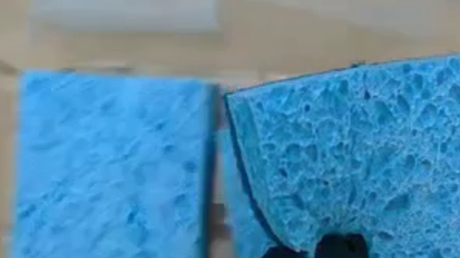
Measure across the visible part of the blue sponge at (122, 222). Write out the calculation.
Physical size ≈ 5.5 cm
Edges: (16, 217), (204, 227)
Size in the image = √((204 - 16)² + (227 - 217)²) = 188 px
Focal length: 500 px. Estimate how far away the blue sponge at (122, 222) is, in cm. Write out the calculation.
Distance = focal length · physical size / size in the image = 500 · 5.5 / 188 = 14.6 cm
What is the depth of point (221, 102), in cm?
14.4
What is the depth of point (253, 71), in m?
0.156
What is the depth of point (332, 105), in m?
0.099
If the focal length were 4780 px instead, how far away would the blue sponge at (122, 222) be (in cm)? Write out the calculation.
Distance = focal length · physical size / size in the image = 4780 · 5.5 / 188 = 139.8 cm
